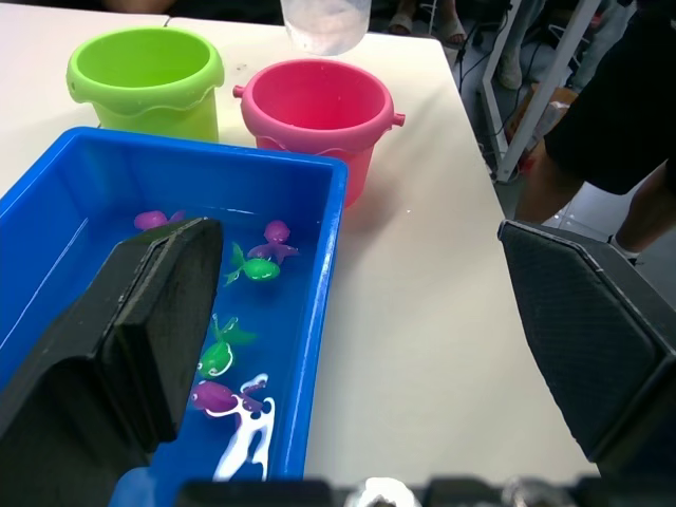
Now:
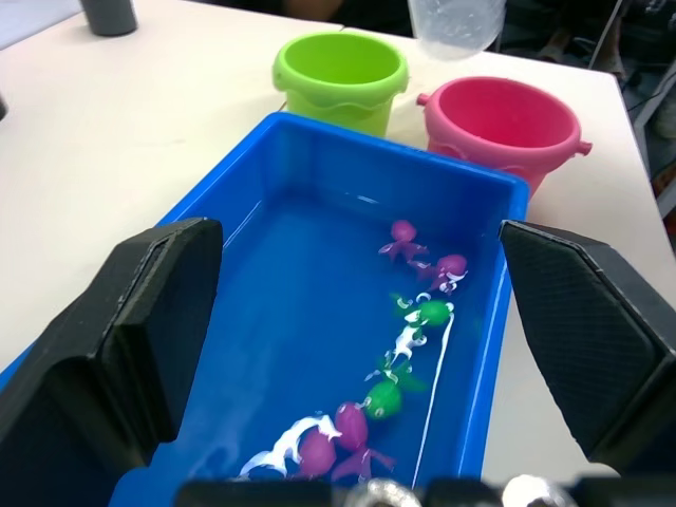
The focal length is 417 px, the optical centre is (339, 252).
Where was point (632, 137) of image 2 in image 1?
[460, 99]
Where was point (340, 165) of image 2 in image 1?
[161, 173]
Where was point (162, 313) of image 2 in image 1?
on the gripper
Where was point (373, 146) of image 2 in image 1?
[188, 149]
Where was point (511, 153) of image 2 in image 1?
[325, 137]
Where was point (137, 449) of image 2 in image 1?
on the gripper
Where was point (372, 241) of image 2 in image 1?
hidden
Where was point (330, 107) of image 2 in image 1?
[137, 112]
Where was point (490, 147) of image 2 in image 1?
[304, 133]
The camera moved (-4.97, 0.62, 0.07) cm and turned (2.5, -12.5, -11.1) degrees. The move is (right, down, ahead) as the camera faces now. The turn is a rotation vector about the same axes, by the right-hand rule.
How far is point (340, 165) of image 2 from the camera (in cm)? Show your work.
Match in image 1: (161, 173)
Lens distortion: small
With the camera's turn undone = (161, 173) rotated by (-2.5, 12.5, 11.1) degrees = (276, 174)
Parallax in x = 276 - 340 = -64 px
Pixels from centre = 276 - 339 = -63 px
Depth = (focal length * move right - pixels from centre * move ahead) / parallax = (417 * (-4.97) - (-63) * 0.07) / (-64) = (-2072.49 - (-4.41)) / (-64) = -2068.08 / (-64) = 32.3 cm
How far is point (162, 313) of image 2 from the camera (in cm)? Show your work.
Match in image 1: it moves with the camera, so can't triangulate
Depth by eye ≈ 6.3 cm
